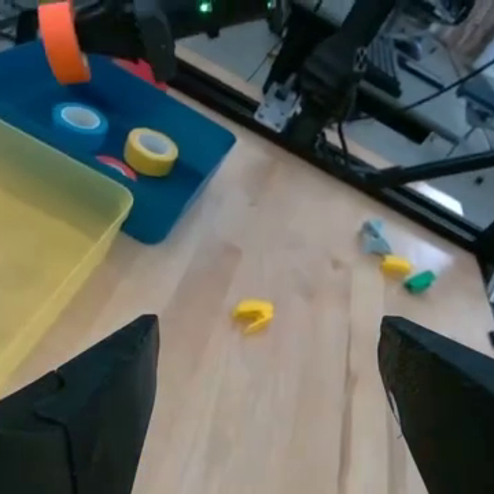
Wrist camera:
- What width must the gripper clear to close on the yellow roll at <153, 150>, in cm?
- 5.7 centimetres
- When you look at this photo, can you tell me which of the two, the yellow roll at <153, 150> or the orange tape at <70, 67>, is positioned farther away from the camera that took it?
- the yellow roll
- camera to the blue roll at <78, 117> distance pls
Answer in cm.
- 50.1 centimetres
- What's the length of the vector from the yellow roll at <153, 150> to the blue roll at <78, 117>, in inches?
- 3.5 inches
